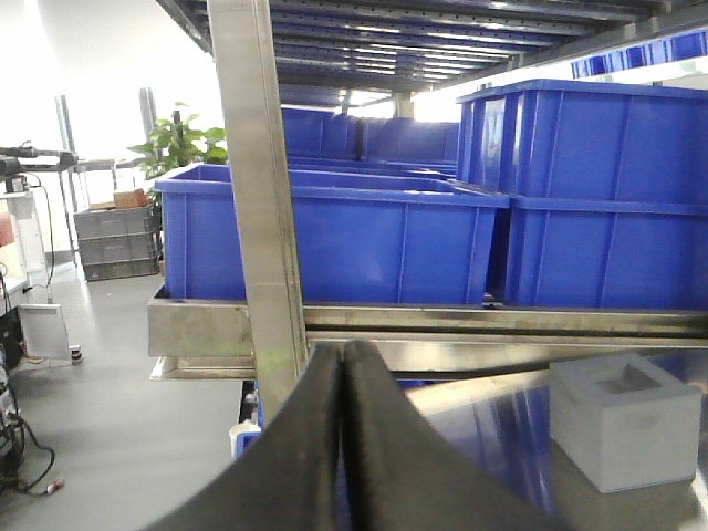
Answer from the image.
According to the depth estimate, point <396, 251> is seventy-six centimetres from the camera.
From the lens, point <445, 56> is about one hundred fifty-eight centimetres away.
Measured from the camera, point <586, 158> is seventy-six centimetres away.
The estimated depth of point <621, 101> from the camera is seventy-four centimetres.
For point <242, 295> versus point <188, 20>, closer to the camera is point <242, 295>.
